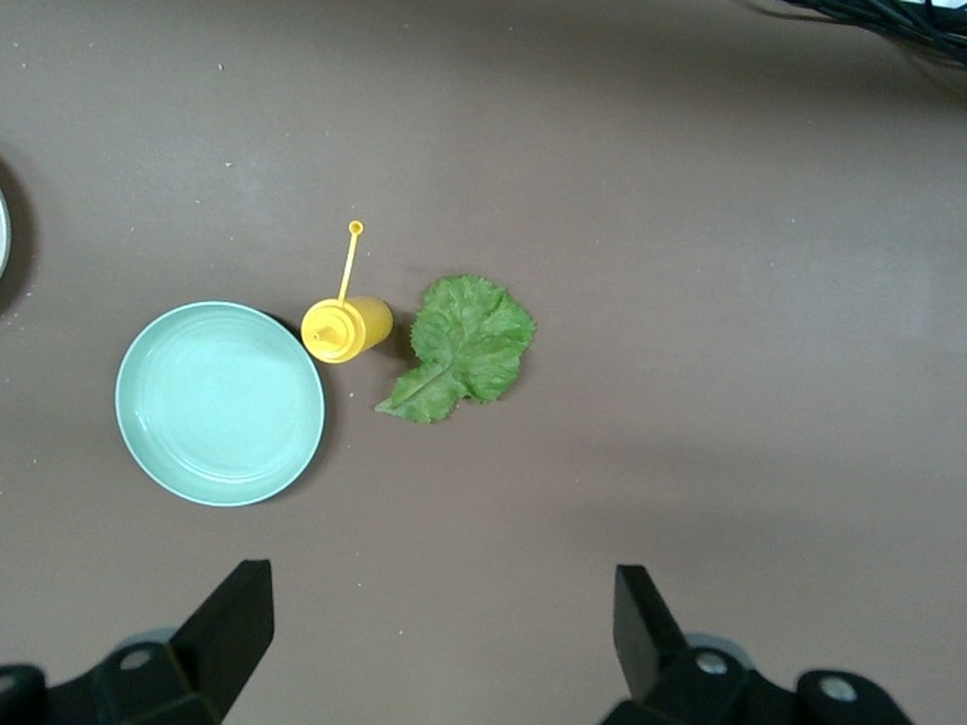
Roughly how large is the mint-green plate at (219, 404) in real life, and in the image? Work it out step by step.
Physical size ≈ 19.9 cm
Opposite edges: (115, 404), (324, 404)
Size in pixels = 324 − 115 = 209 px
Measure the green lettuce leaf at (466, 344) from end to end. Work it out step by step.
Physical size ≈ 14.4 cm
Opposite edges: (434, 421), (493, 284)
Size in pixels = √((493 − 434)² + (421 − 284)²) = 149 px
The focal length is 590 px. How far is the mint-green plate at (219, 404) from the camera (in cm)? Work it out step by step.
Distance from the camera = focal length × physical size / size in pixels = 590 × 19.9 / 209 = 56.2 cm
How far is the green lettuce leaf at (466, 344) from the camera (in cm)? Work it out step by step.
Distance from the camera = focal length × physical size / size in pixels = 590 × 14.4 / 149 = 57.0 cm
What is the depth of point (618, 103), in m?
0.546
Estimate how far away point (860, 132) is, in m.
0.548
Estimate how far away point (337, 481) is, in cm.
58.6
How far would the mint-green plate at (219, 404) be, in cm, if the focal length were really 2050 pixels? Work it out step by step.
Distance from the camera = focal length × physical size / size in pixels = 2050 × 19.9 / 209 = 195.2 cm
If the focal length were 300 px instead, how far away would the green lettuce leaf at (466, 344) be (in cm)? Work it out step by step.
Distance from the camera = focal length × physical size / size in pixels = 300 × 14.4 / 149 = 29.0 cm
